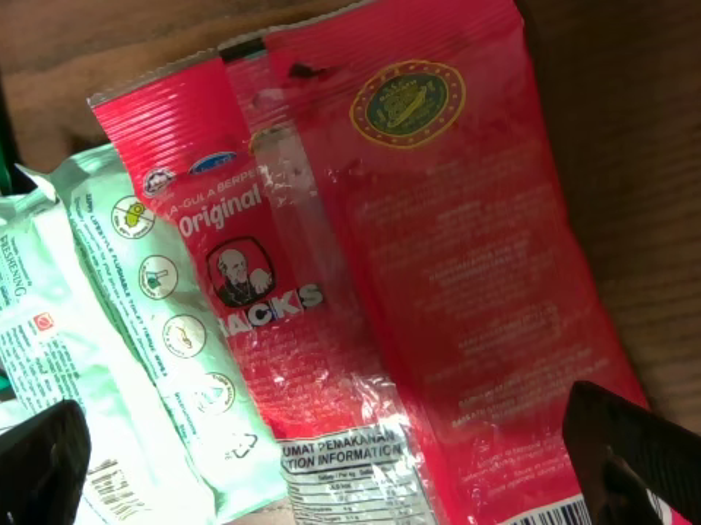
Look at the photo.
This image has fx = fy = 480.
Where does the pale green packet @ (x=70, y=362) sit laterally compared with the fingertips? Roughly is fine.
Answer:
left: 3 inches
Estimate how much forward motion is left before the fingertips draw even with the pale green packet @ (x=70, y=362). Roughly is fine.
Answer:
2 inches
